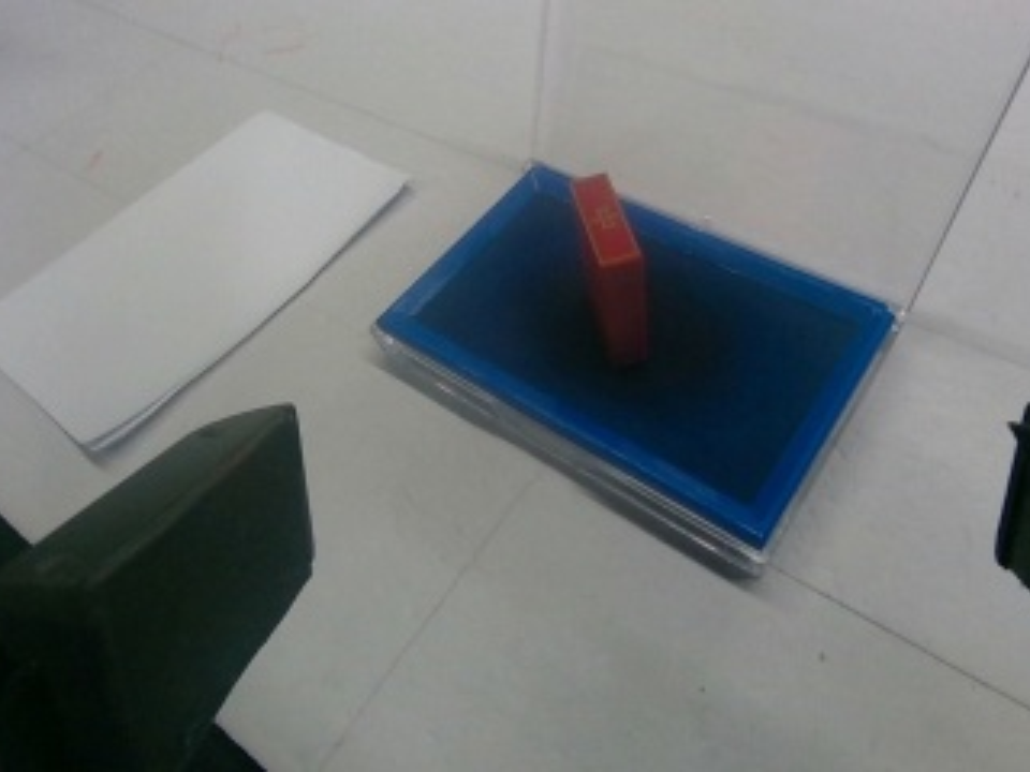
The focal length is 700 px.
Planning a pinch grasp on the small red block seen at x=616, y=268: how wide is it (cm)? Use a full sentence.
The small red block seen at x=616, y=268 has a width of 1.4 cm.

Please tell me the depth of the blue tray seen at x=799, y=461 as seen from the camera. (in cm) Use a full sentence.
The blue tray seen at x=799, y=461 has a depth from the camera of 17.7 cm.

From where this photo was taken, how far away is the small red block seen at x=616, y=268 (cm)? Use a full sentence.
The small red block seen at x=616, y=268 has a depth from the camera of 16.3 cm.

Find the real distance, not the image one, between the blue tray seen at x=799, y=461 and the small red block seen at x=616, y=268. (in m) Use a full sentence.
distance from the blue tray seen at x=799, y=461 to the small red block seen at x=616, y=268 is roughly 0.068 m

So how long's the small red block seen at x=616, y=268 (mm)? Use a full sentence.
The estimated length of the small red block seen at x=616, y=268 is 50 mm.

